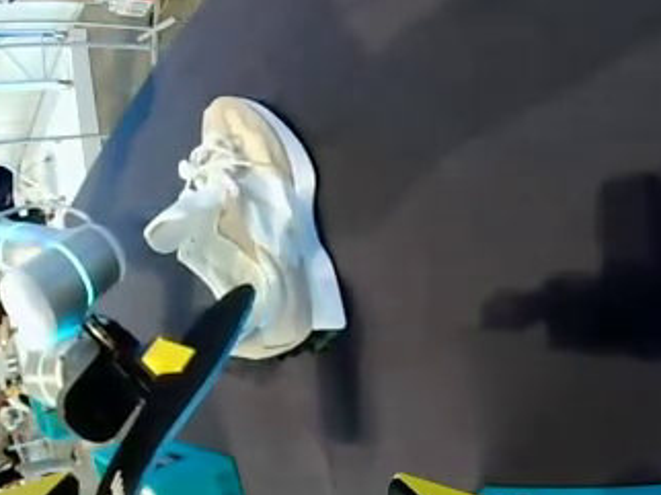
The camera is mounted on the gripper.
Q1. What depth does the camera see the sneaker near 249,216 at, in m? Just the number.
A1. 0.382

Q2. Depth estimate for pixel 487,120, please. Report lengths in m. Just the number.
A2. 0.315

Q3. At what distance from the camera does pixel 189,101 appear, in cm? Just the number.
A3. 58.4

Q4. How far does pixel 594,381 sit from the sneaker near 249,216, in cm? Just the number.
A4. 31.5

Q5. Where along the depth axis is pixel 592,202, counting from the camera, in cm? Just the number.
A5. 26.6

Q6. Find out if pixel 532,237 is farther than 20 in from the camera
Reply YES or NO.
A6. NO

